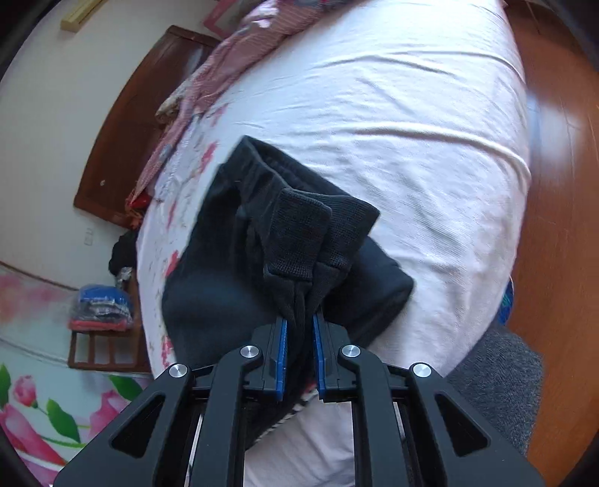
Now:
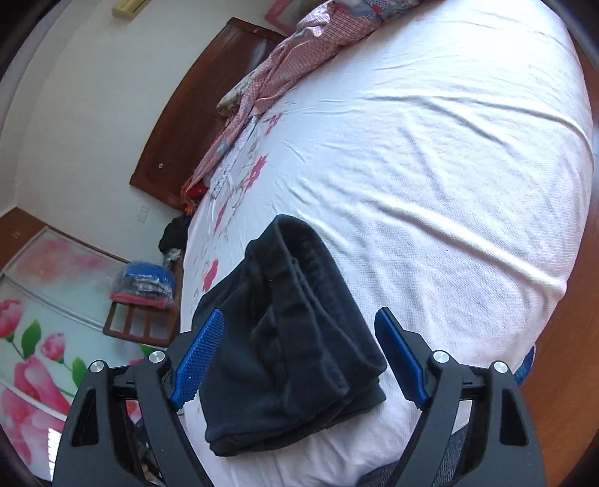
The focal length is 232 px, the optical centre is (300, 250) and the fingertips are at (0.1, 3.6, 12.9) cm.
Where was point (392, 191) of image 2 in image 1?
[362, 119]
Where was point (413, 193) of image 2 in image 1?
[382, 115]
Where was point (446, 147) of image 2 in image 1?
[402, 82]
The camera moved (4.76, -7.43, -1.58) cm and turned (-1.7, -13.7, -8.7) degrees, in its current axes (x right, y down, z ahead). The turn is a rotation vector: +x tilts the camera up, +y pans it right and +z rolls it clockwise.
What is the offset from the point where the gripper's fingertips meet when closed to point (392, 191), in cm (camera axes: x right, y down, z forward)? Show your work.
Match in image 1: (362, 119)
Lens distortion: too large to triangulate
Depth by eye ≈ 19.8 cm
Right of the camera ≈ 8.5 cm
Down from the camera ≈ -5.5 cm
From the fingertips = (right, down, depth) - fingertips = (8.5, -5.5, 19.8) - (0.1, 3.6, 12.9) = (8.4, -9.1, 6.9) cm
If I closed now, would that point be between the fingertips? no
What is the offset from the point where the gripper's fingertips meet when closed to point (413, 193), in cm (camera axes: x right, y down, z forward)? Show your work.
Match in image 1: (382, 115)
Lens distortion: too large to triangulate
Depth by eye ≈ 17.8 cm
Right of the camera ≈ 9.7 cm
Down from the camera ≈ -4.9 cm
From the fingertips = (right, down, depth) - fingertips = (9.7, -4.9, 17.8) - (0.1, 3.6, 12.9) = (9.6, -8.5, 4.9) cm
If I closed now, would that point be between the fingertips? no
